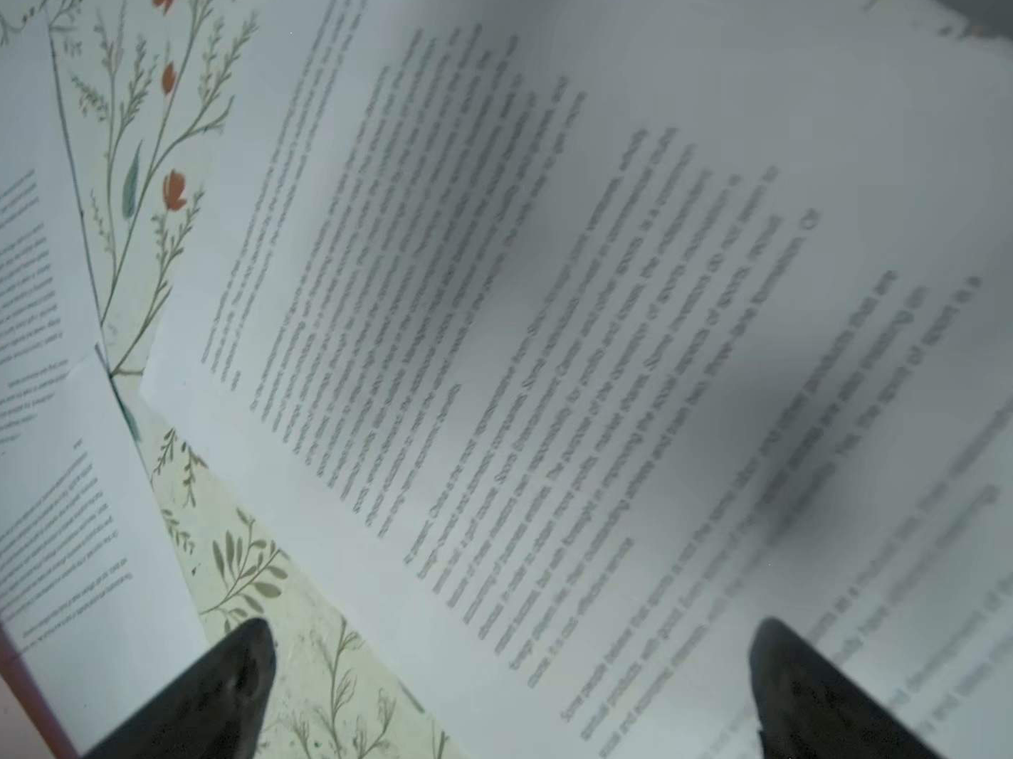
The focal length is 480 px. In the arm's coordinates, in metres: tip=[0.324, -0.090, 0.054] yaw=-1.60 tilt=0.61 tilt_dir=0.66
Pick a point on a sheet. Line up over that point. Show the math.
Sheet: at (688, 308)
Going straight down, the gripper lands at: (572, 562)
Error right in the picture ≈ 0.031 m
Error up in the picture ≈ 0.065 m
Picture right, in the arm's axes = (cos(yaw), sin(yaw)) = (cos(-1.60), sin(-1.60)) = (-0.029, -1.000)
Picture up, in the arm's axes = (-sin(yaw), cos(yaw)) = (1.000, -0.029)
Move = error right × picture right + error up × picture up = 0.031 × (-0.029, -1.000) + 0.065 × (1.000, -0.029) = (0.064, -0.033) m
Goal = tip + move = (0.324, -0.090) + (0.064, -0.033) = (0.388, -0.123) m
Distance to move = √(0.064² + (-0.033)²) = 0.072 m
Already lined up (within 0.02 m)? 0.072 ≥ 0.02, so no
